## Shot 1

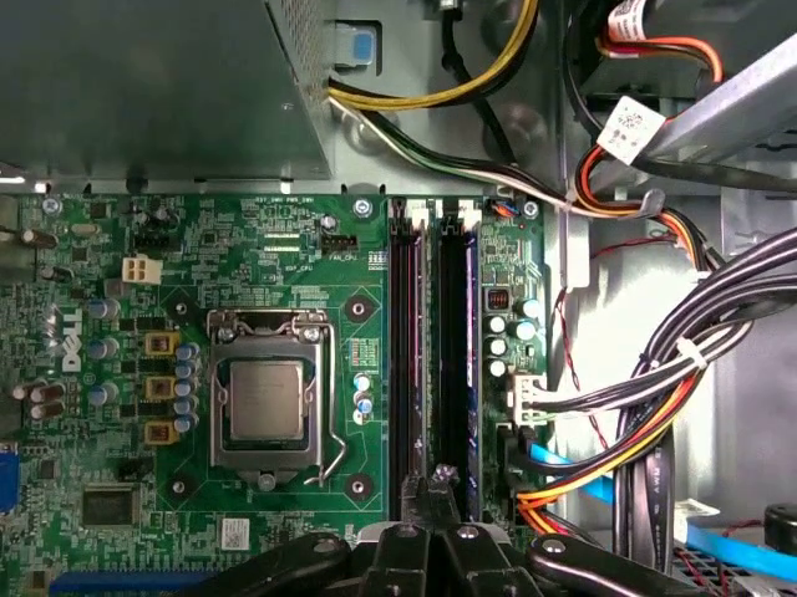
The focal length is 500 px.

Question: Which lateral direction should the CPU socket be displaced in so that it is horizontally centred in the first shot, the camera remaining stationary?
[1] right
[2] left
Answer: [1] right

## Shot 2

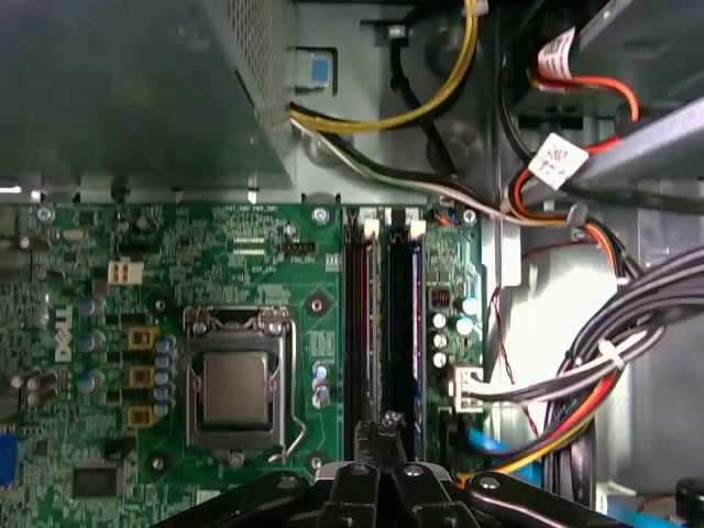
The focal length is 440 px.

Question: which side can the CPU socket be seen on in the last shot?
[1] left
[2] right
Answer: [1] left

